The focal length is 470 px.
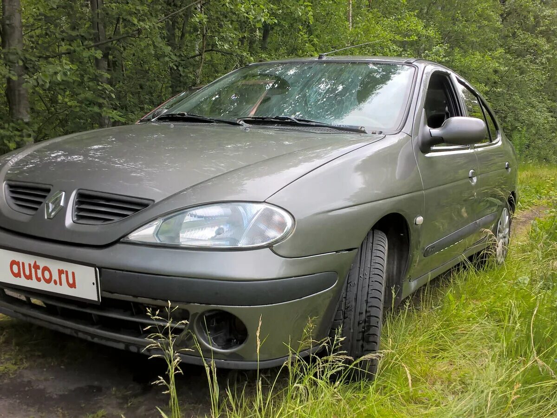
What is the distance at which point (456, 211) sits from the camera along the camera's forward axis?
262 centimetres

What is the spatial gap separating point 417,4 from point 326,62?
1883 centimetres

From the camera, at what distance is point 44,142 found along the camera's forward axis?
2217 millimetres

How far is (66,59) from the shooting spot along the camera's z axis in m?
4.52

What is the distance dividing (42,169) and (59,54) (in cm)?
385

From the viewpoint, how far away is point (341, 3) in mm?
11289

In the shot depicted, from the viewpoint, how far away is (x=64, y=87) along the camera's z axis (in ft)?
16.8

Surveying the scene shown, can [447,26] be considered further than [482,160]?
Yes

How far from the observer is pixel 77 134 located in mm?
2361

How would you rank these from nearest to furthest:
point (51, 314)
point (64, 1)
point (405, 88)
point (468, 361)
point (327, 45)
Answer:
point (51, 314), point (468, 361), point (405, 88), point (64, 1), point (327, 45)

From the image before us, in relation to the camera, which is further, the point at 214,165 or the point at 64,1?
the point at 64,1

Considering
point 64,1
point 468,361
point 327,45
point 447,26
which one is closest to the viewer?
point 468,361

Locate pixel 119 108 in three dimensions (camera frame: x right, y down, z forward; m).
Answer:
(-2.04, -1.29, 6.08)

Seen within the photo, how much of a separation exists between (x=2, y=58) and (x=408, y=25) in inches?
428

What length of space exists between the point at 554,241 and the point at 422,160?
1483 millimetres

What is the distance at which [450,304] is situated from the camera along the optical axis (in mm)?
2492

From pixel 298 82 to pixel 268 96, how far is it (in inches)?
7.3

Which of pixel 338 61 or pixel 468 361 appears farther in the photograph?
pixel 338 61

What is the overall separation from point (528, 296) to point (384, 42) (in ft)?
33.2

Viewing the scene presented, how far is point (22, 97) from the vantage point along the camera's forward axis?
4.63 metres

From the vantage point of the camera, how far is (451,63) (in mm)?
16219

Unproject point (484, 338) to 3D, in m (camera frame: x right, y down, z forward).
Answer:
(0.98, 0.61, 2.24)

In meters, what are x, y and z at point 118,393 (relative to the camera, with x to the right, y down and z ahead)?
(-0.59, 0.67, 1.73)
